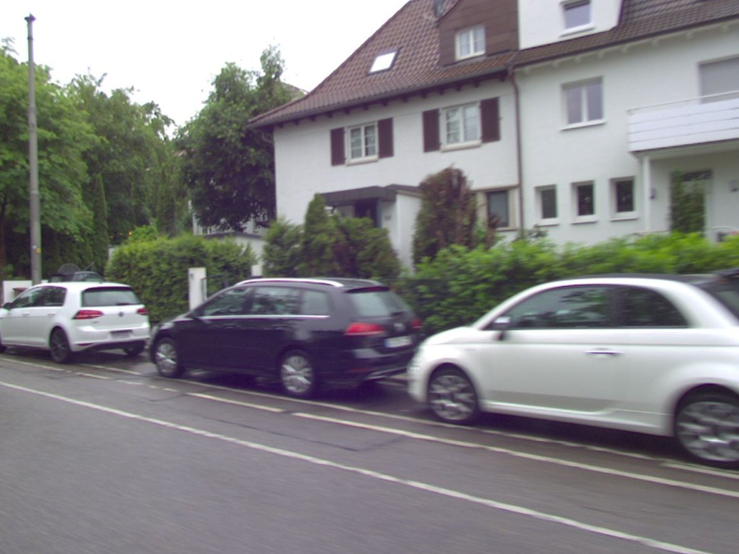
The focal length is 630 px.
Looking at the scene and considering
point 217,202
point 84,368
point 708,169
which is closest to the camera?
point 84,368

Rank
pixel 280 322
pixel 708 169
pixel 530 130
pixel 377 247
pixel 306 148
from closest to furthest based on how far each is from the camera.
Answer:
pixel 280 322
pixel 377 247
pixel 708 169
pixel 530 130
pixel 306 148

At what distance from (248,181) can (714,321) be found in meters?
24.4

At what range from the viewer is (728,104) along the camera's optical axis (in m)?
15.5

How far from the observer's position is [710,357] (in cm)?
535

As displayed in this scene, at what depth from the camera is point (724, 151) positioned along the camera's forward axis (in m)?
16.8

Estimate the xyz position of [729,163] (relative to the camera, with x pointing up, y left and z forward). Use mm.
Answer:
(2744, -8773, 16806)

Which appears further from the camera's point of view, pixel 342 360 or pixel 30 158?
pixel 30 158

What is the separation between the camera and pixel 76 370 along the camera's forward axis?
1086 cm

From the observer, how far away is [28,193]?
23421 millimetres

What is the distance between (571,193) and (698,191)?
9.95 ft

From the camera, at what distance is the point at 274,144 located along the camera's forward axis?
950 inches

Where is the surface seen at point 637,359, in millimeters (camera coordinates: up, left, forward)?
(-667, -2202, 5605)

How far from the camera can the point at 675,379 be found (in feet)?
17.8

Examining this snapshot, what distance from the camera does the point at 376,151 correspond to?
71.9ft

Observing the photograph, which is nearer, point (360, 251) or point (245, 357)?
point (245, 357)

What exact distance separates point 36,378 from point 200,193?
1786cm

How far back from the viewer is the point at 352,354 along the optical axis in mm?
7383

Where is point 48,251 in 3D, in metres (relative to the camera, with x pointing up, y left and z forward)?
(1.02, 13.61, 25.41)

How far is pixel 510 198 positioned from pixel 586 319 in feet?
46.7

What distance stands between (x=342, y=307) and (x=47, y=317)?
21.2 feet

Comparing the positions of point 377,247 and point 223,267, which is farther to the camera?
point 223,267

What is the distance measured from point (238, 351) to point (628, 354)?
4548 mm
